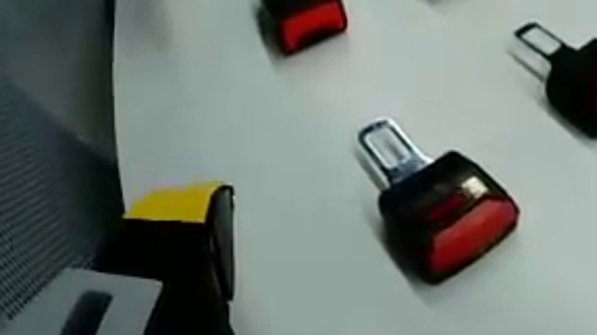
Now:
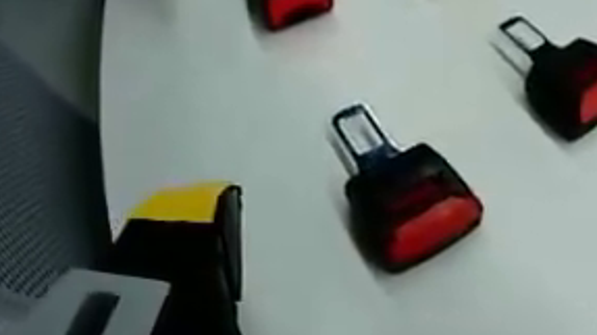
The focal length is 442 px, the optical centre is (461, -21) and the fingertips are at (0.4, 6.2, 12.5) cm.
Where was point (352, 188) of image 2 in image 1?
[384, 202]
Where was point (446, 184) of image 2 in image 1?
[480, 189]
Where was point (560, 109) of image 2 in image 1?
[582, 108]
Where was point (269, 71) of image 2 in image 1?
[287, 94]
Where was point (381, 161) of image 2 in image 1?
[411, 173]
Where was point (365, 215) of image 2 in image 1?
[399, 227]
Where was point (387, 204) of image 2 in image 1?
[422, 215]
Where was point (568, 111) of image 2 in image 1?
[591, 109]
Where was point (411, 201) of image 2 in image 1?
[446, 210]
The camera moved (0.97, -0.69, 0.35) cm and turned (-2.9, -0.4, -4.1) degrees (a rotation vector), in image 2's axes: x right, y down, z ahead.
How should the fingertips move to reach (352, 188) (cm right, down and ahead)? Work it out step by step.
Match in image 1: (384, 202)
Lens distortion: too large to triangulate
Estimated depth ≈ 17.5 cm
Right of the camera ≈ -4.8 cm
Down from the camera ≈ 9.2 cm
From the fingertips = (right, down, depth) - fingertips = (-4.8, 9.2, 17.5) - (0.4, 6.2, 12.5) = (-5.2, 3.0, 5.0) cm
Between the fingers? no
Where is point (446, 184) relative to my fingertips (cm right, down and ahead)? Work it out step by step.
Match in image 1: (480, 189)
Lens distortion: too large to triangulate
Estimated depth ≈ 17.7 cm
Right of the camera ≈ -0.7 cm
Down from the camera ≈ 8.8 cm
From the fingertips = (right, down, depth) - fingertips = (-0.7, 8.8, 17.7) - (0.4, 6.2, 12.5) = (-1.1, 2.6, 5.2) cm
Between the fingers? no
